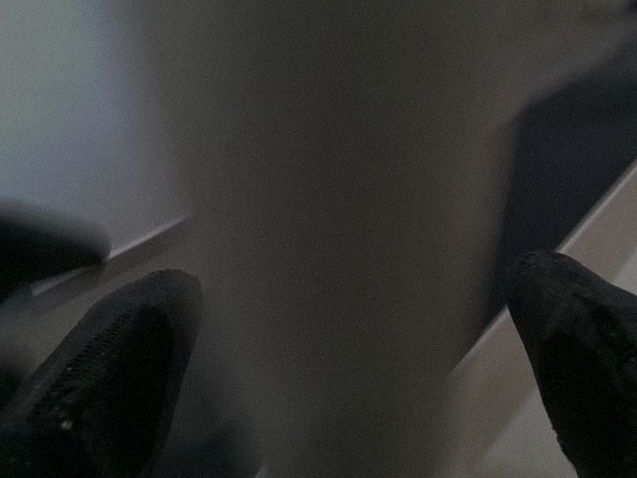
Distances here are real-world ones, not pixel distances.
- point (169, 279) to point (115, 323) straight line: 12 millimetres.
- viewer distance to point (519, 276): 91 millimetres.
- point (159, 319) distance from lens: 75 millimetres.
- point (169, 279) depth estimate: 79 millimetres.
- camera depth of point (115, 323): 70 millimetres.
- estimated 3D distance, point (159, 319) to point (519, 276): 67 millimetres.
